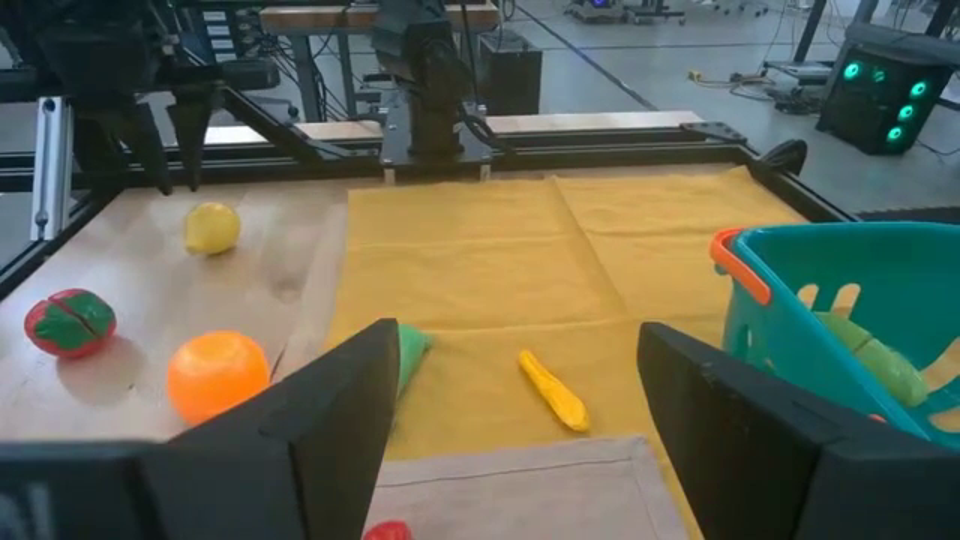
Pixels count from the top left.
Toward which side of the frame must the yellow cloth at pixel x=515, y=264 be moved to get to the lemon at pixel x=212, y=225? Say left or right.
left

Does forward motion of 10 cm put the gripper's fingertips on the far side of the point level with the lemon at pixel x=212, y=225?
No.

